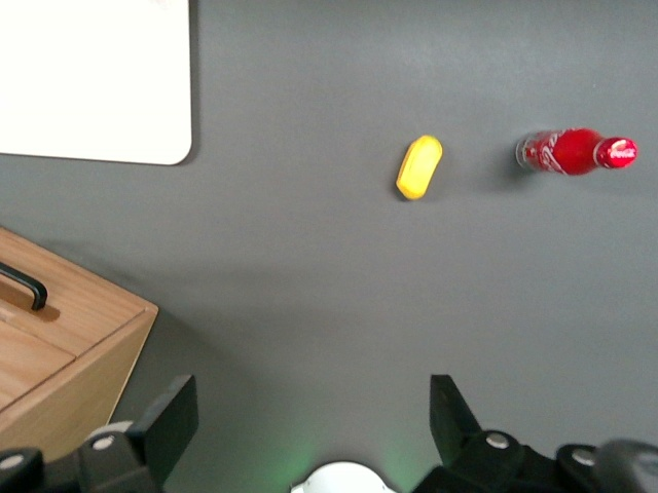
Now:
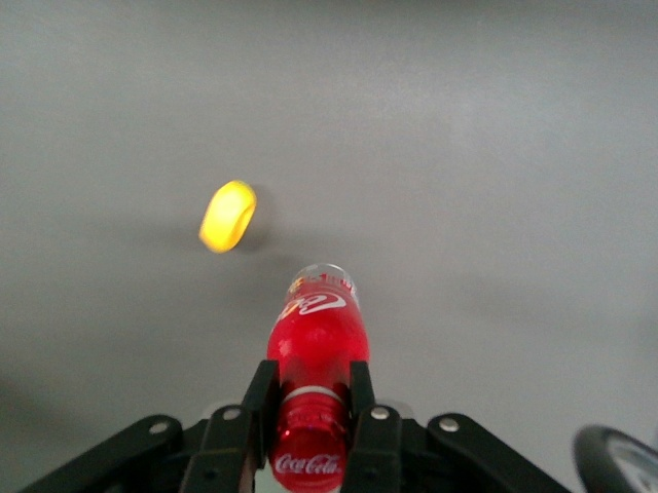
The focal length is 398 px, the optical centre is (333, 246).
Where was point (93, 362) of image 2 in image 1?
[284, 310]
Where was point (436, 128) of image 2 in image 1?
[599, 76]
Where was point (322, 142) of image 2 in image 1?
[498, 96]
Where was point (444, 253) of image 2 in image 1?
[604, 188]
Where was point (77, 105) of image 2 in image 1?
[286, 80]
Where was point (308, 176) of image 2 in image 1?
[485, 127]
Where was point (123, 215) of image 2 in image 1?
[320, 173]
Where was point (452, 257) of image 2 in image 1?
[611, 191]
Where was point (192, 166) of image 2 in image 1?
[383, 126]
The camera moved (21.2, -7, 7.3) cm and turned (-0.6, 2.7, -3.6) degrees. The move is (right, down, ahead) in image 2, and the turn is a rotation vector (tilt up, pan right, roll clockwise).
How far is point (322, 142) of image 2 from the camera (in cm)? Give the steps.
Same point in image 1: (498, 96)
Lens distortion: small
With the camera's turn undone = (498, 96) rotated by (0.6, -2.7, 3.6) degrees = (486, 104)
Shift in x = 486 - 322 = 164 px
Pixels from centre = 486 - 333 = 153 px
Depth = (focal length · move right - pixels from centre · move ahead) / shift = (398 · 21.2 - 153 · 7.3) / 164 = (8437.6 - 1116.9) / 164 = 7320.7 / 164 = 44.6 cm
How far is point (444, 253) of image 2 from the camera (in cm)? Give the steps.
Same point in image 1: (604, 188)
Lens distortion: small
With the camera's turn undone = (604, 188) rotated by (0.6, -2.7, 3.6) degrees = (581, 202)
Shift in x = 581 - 444 = 137 px
Pixels from centre = 581 - 333 = 248 px
Depth = (focal length · move right - pixels from centre · move ahead) / shift = (398 · 21.2 - 248 · 7.3) / 137 = (8437.6 - 1810.4) / 137 = 6627.2 / 137 = 48.4 cm
